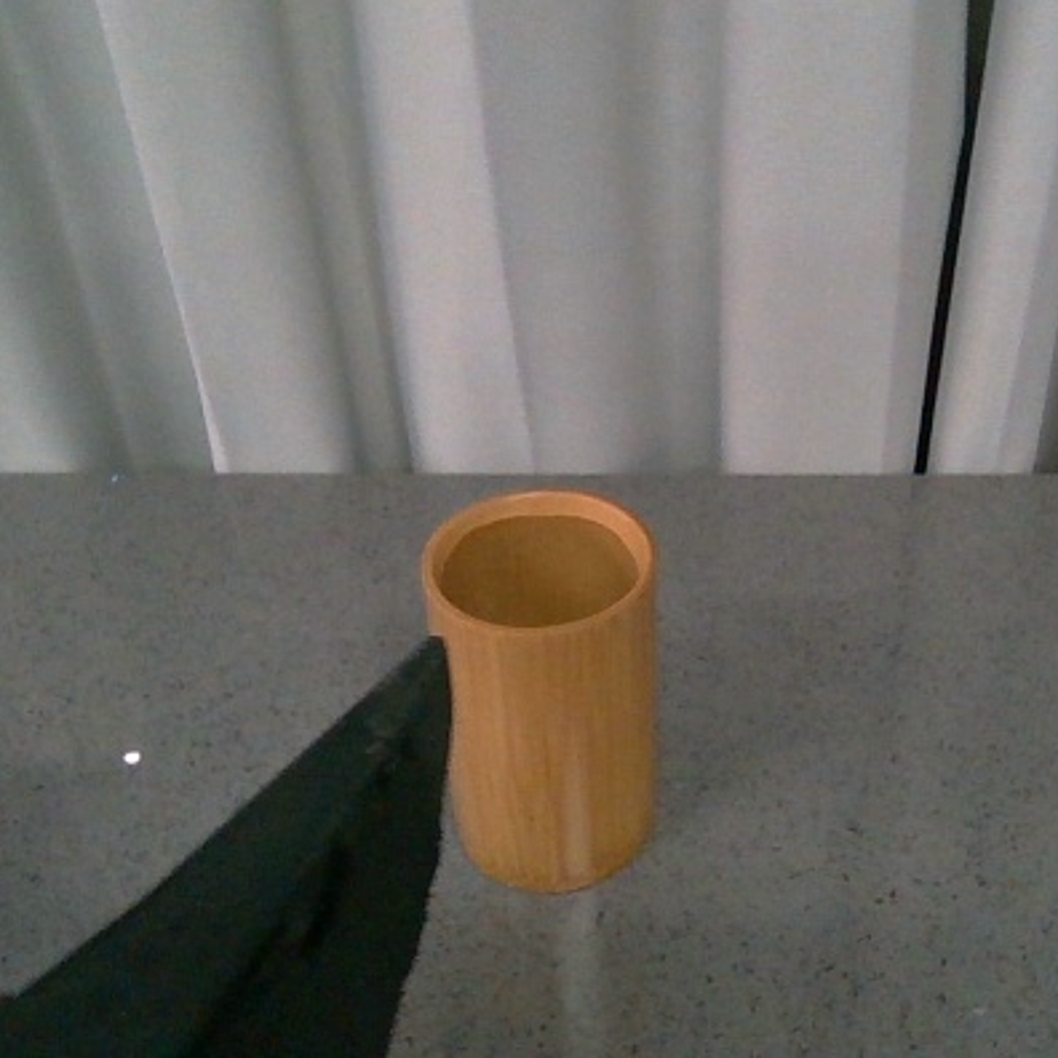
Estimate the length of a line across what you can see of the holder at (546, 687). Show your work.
Physical span: about 14.6 cm
Edges: (538, 492), (546, 893)
Apparent span = sqrt((546 - 538)^2 + (893 - 492)^2) = 401 px
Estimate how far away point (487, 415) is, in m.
0.653
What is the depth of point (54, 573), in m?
0.584
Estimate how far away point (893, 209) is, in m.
0.573
